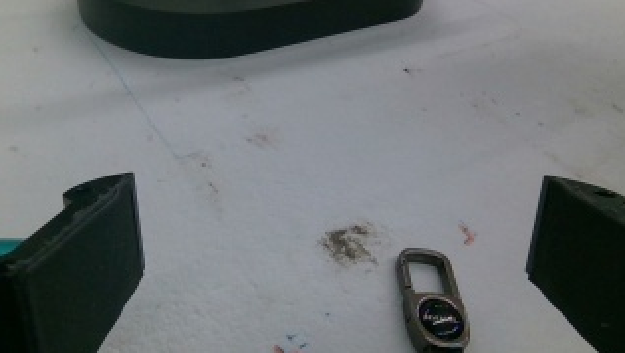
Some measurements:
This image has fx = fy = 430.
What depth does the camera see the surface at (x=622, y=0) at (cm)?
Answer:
48.1 cm.
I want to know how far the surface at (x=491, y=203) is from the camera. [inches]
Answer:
It's roughly 8.4 in from the lens.
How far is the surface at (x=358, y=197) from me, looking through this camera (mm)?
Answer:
That's 201 mm.
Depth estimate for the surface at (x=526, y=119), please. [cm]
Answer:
Approximately 27.2 cm.
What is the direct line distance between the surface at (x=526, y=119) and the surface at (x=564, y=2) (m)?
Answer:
About 0.259 m.
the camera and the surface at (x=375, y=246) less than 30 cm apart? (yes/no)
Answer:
Yes.
